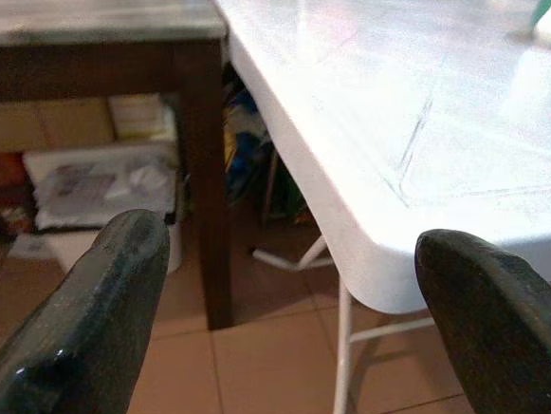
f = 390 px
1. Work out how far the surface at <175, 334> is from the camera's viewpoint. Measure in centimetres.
Approx. 90 centimetres
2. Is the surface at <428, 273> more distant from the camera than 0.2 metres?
No
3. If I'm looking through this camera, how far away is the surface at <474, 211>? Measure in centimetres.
Approx. 18 centimetres
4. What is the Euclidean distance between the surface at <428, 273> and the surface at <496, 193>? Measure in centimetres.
Approx. 13 centimetres
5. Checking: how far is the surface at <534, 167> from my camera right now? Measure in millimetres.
Approx. 217 millimetres
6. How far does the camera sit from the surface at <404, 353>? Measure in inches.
Approx. 34 inches
